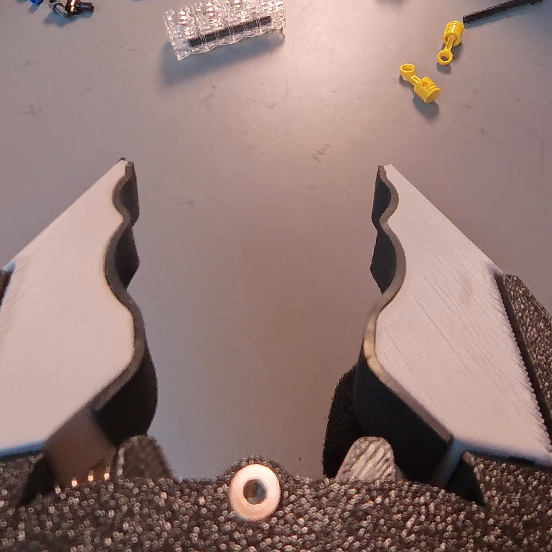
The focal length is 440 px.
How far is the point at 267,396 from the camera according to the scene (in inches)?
7.01

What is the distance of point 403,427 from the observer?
74mm

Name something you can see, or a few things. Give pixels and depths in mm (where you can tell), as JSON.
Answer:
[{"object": "clear cylinder block", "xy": [225, 20]}, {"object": "loose black axle", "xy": [508, 3], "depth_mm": 236}]

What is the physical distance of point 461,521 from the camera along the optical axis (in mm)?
55

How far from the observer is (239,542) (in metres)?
0.05

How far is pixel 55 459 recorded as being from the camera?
0.210ft

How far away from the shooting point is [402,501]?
56 millimetres

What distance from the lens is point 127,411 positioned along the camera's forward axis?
7.3 centimetres

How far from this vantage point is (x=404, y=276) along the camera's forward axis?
0.09m
